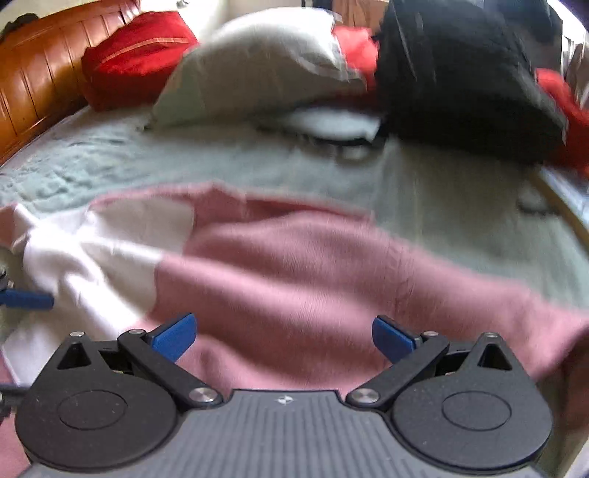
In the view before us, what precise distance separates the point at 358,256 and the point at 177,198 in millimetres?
180

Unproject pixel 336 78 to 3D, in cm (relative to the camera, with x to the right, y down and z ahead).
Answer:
(8.4, -30.0, 39.7)

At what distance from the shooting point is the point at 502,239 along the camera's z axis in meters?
0.248

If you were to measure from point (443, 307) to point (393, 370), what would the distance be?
0.421ft

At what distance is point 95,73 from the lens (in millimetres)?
609

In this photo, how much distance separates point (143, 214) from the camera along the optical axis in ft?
0.852

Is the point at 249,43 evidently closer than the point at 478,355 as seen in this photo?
No

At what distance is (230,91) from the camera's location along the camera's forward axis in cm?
44.7

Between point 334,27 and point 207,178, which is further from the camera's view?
point 334,27

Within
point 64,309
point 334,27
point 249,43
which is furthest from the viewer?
point 334,27

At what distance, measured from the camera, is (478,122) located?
29.9cm

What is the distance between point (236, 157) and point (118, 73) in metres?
0.664

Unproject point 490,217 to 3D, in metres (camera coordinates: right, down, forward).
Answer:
(0.256, -0.044, 0.274)

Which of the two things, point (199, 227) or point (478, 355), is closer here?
point (478, 355)

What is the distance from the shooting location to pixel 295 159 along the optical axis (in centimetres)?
36.1

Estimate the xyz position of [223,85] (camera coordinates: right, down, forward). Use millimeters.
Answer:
(-123, -324, 447)

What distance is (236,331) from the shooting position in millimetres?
175

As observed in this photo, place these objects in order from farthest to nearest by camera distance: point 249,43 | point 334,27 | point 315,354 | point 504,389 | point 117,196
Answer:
point 334,27, point 249,43, point 117,196, point 315,354, point 504,389

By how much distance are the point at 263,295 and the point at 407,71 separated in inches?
14.42

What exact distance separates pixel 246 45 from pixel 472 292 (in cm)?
57.1

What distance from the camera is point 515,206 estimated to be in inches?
11.43

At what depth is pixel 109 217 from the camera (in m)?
0.273

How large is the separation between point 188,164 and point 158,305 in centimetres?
25.1
